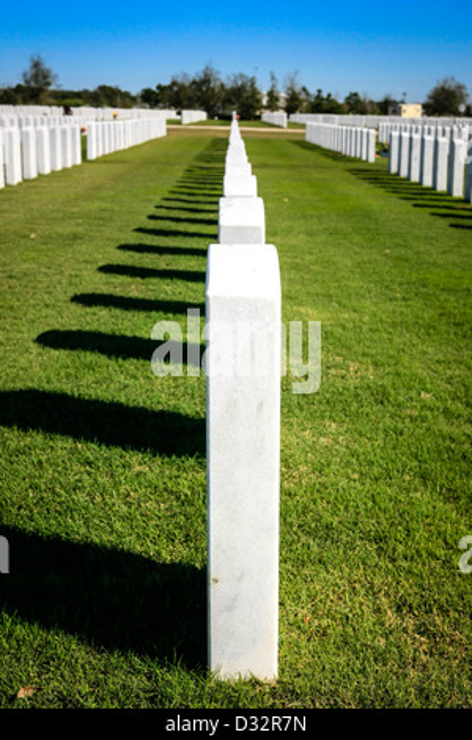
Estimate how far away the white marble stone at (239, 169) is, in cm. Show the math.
Opposite edges: (224, 168), (251, 169)
Physical size ≈ 22.6 cm
Size in the image = √((251 − 224)² + (169 − 168)²) = 27 px
Focal length ≈ 750 px
Depth = focal length × physical size / size in the image = 750 × 22.6 / 27 = 627.8 cm
